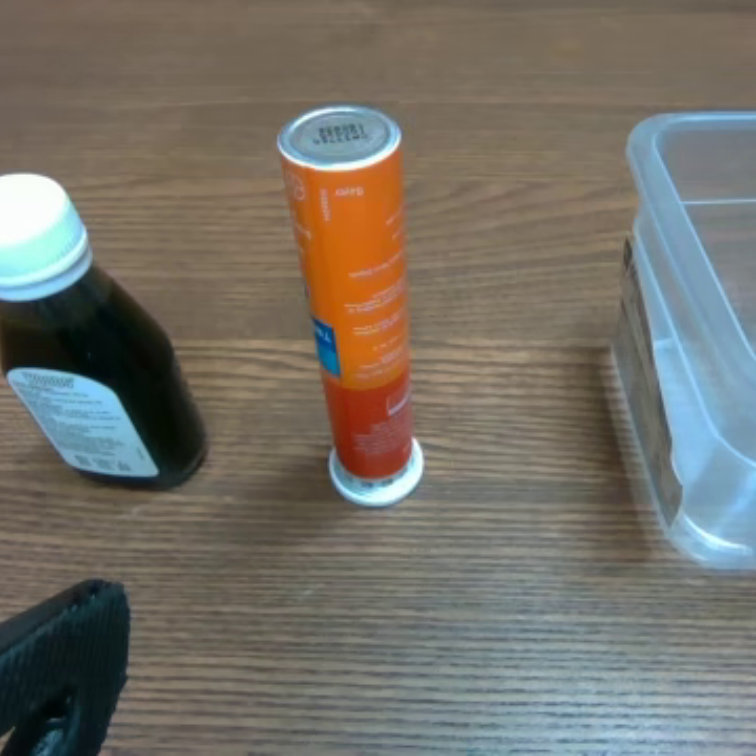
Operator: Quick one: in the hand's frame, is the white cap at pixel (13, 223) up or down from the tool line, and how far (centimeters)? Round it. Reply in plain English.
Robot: The up/down offset of the white cap at pixel (13, 223) from the tool axis, in gripper coordinates, is 3 cm up.
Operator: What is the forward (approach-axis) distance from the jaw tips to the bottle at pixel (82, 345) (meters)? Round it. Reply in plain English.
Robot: Ignoring sideways offset, the bottle at pixel (82, 345) is ahead of the fingertips along the approach axis by 0.11 m.
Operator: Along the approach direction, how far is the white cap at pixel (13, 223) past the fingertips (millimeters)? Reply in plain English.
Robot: The forward distance from the fingertips along the gripper's axis to the white cap at pixel (13, 223) is 98 mm.
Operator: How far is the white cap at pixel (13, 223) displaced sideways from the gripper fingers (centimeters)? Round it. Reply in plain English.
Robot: I need to move sideways to line up with the white cap at pixel (13, 223), and the move is 11 cm left.
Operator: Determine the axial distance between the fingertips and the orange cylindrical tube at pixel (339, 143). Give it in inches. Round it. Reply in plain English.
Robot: Only counting the approach direction, the orange cylindrical tube at pixel (339, 143) is forward of the fingertip plane by 3 in.
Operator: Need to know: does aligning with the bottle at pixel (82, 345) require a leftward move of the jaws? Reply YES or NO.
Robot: YES.
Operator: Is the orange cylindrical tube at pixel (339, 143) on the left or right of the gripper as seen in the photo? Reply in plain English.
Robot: Relative to the gripper, the orange cylindrical tube at pixel (339, 143) is on the left.
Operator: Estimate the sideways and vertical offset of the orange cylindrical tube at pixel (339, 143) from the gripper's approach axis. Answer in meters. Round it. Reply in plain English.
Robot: To center the orange cylindrical tube at pixel (339, 143) on the tool axis, the gripper moves 0.02 m left and 0.05 m up.
